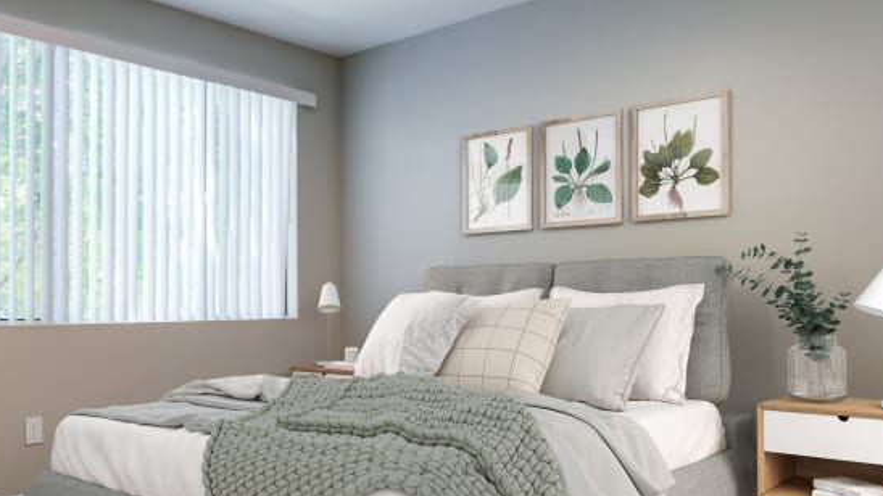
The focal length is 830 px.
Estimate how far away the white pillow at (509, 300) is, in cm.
379.3
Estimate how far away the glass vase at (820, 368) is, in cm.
310.0
